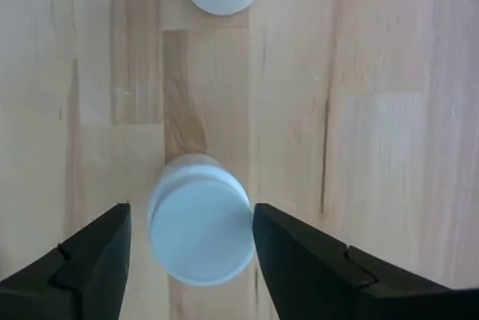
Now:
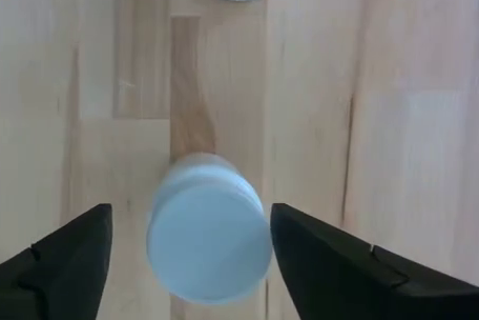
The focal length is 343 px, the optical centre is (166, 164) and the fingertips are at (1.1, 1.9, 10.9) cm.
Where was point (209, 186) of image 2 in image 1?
[202, 184]
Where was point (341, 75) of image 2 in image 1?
[317, 79]
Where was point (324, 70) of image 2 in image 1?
[301, 75]
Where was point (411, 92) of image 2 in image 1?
[378, 94]
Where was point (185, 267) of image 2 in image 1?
[183, 252]
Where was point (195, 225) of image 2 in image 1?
[190, 217]
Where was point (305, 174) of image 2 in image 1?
[287, 170]
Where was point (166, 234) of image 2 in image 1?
[166, 225]
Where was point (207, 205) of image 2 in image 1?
[201, 200]
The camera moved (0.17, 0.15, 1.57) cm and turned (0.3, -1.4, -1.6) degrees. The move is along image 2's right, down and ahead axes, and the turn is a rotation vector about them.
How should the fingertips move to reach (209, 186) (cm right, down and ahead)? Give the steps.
In image 1: (202, 184)
Lens distortion: small
With the camera's turn undone = (202, 184) rotated by (-0.3, 1.4, 1.6) degrees = (210, 187)
Shift in x = 210 − 209 = 1 px, too small to triangulate
Depth by eye ≈ 10.2 cm
Right of the camera = (x − centre x) × depth ÷ focal length = (209 − 166) × 10.2 ÷ 343 = 1.3 cm
Down from the camera = (y − centre y) × depth ÷ focal length = (186 − 164) × 10.2 ÷ 343 = 0.7 cm
From the fingertips = (right, down, depth) − fingertips = (1.3, 0.7, 10.2) − (1.1, 1.9, 10.9) = (0.2, -1.2, -0.7) cm
Between the fingers? maybe
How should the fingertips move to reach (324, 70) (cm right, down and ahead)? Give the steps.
In image 1: (301, 75)
Lens distortion: small
With the camera's turn undone = (301, 75) rotated by (-0.3, 1.4, 1.6) degrees = (313, 80)
Shift in x = 313 − 324 = -11 px
Pixels from centre = 313 − 166 = 147 px
Depth = (focal length × move right − pixels from centre × move ahead) ÷ shift = (343 × 0.17 − 147 × 1.57) ÷ (-11) = (58.31 − 230.79) ÷ (-11) = -172.48 ÷ (-11) = 15.7 cm
Right of the camera = (x − centre x) × depth ÷ focal length = (324 − 166) × 15.7 ÷ 343 = 7.2 cm
Down from the camera = (y − centre y) × depth ÷ focal length = (70 − 164) × 15.7 ÷ 343 = -4.3 cm
From the fingertips = (right, down, depth) − fingertips = (7.2, -4.3, 15.7) − (1.1, 1.9, 10.9) = (6.1, -6.2, 4.8) cm
Between the fingers? no
